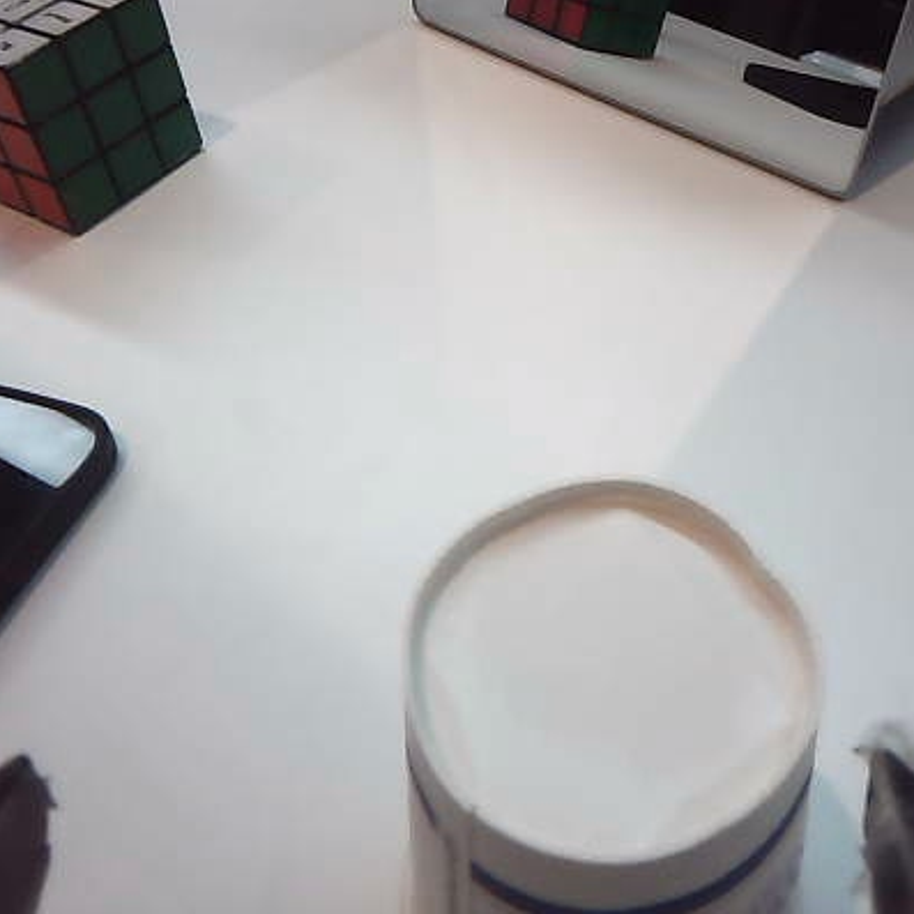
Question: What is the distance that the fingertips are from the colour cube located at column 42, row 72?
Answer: The gap is 10.7 in.

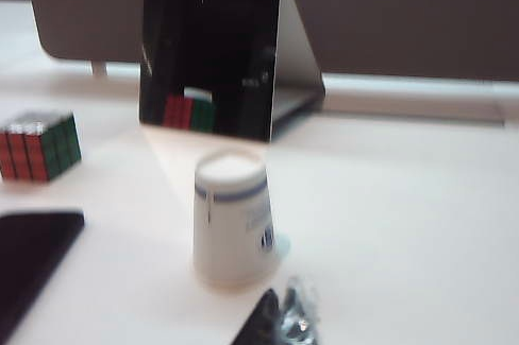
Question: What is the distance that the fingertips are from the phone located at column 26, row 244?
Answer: The gap is 15.5 in.

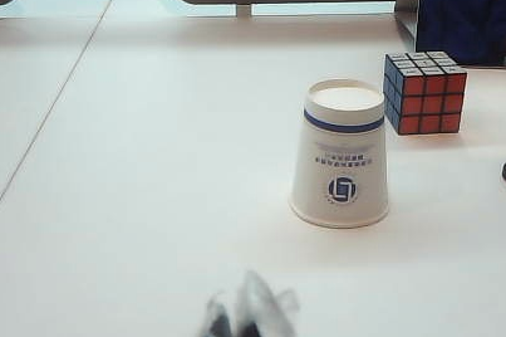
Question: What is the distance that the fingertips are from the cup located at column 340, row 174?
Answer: The gap is 10.9 in.

